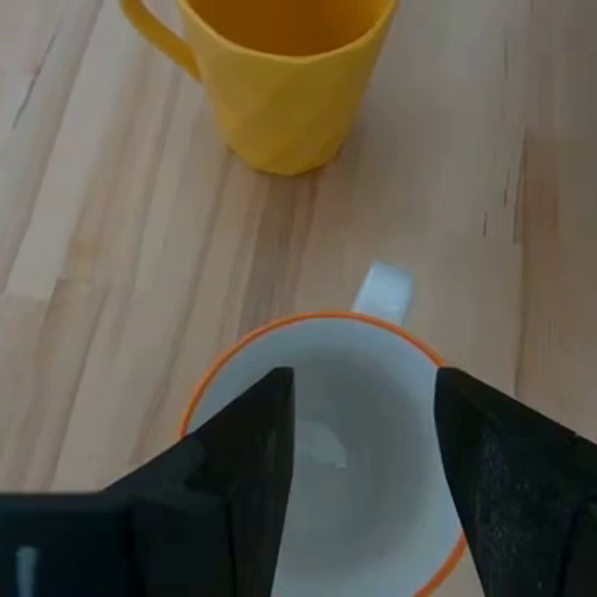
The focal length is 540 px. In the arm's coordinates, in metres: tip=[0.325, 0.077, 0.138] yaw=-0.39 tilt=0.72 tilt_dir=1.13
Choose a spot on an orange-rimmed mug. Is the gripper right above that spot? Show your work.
Orange-rimmed mug: at (372, 539)
Going straight down, the gripper lands at: (333, 462)
Gap right in the image ≈ 0.006 m
Gap up in the image ≈ -0.030 m
Image right, in the arm's axes = (cos(yaw), sin(yaw)) = (cos(-0.39), sin(-0.39)) = (0.925, -0.380)
Image up, in the arm's axes = (-sin(yaw), cos(yaw)) = (0.380, 0.925)
Move = gap right · image right + gap up · image up = 0.006 · (0.925, -0.380) + (-0.030) · (0.380, 0.925) = (-0.006, -0.030) m
New position = tip + move = (0.325, 0.077) + (-0.006, -0.030) = (0.319, 0.047) m
Distance to move = √((-0.006)² + (-0.030)²) = 0.031 m
Lined up (within 0.02 m)? 0.031 ≥ 0.02, so no
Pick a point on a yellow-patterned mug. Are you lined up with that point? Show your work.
Yellow-patterned mug: at (282, 63)
Going straight down, the gripper lands at: (333, 462)
Gap right in the image ≈ -0.024 m
Gap up in the image ≈ 0.132 m
Image right, in the arm's axes = (cos(yaw), sin(yaw)) = (cos(-0.39), sin(-0.39)) = (0.925, -0.380)
Image up, in the arm's axes = (-sin(yaw), cos(yaw)) = (0.380, 0.925)
Move = gap right · image right + gap up · image up = -0.024 · (0.925, -0.380) + 0.132 · (0.380, 0.925) = (0.028, 0.131) m
New position = tip + move = (0.325, 0.077) + (0.028, 0.131) = (0.353, 0.208) m
Distance to move = √(0.028² + 0.131²) = 0.134 m
Lined up (within 0.02 m)? 0.134 ≥ 0.02, so no
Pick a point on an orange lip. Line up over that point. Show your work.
Orange lip: at (286, 322)
Going straight down, the gripper lands at: (333, 462)
Gap right in the image ≈ -0.020 m
Gap up in the image ≈ 0.030 m
Image right, in the arm's axes = (cos(yaw), sin(yaw)) = (cos(-0.39), sin(-0.39)) = (0.925, -0.380)
Image up, in the arm's axes = (-sin(yaw), cos(yaw)) = (0.380, 0.925)
Move = gap right · image right + gap up · image up = -0.020 · (0.925, -0.380) + 0.030 · (0.380, 0.925) = (-0.007, 0.035) m
New position = tip + move = (0.325, 0.077) + (-0.007, 0.035) = (0.318, 0.112) m
Distance to move = √((-0.007)² + 0.035²) = 0.036 m
Lined up before moving (within 0.02 m)? 0.036 ≥ 0.02, so no
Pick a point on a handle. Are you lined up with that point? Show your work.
Handle: at (153, 30)
Going straight down, the gripper lands at: (333, 462)
Gap right in the image ≈ -0.084 m
Gap up in the image ≈ 0.175 m
Image right, in the arm's axes = (cos(yaw), sin(yaw)) = (cos(-0.39), sin(-0.39)) = (0.925, -0.380)
Image up, in the arm's axes = (-sin(yaw), cos(yaw)) = (0.380, 0.925)
Move = gap right · image right + gap up · image up = -0.084 · (0.925, -0.380) + 0.175 · (0.380, 0.925) = (-0.011, 0.194) m
New position = tip + move = (0.325, 0.077) + (-0.011, 0.194) = (0.314, 0.271) m
Distance to move = √((-0.011)² + 0.194²) = 0.194 m
Lined up (within 0.02 m)? 0.194 ≥ 0.02, so no
